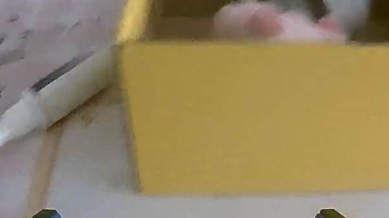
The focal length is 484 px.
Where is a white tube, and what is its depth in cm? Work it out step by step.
Position in the image: (54, 103)
Edges: (39, 81), (64, 117)
Span in pixels = sqrt((64 - 39)^2 + (117 - 81)^2) = 44 px
Actual span ≈ 3.2 cm
Distance from the camera = focal length * actual span / span in pixels = 484 * 3.2 / 44 = 35.2 cm
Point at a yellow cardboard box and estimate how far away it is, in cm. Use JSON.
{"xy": [324, 112], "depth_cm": 25.0}
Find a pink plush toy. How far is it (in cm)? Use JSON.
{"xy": [279, 25], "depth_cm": 30.2}
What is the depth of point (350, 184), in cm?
29.2
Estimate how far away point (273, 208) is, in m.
0.294
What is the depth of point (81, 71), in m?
0.356
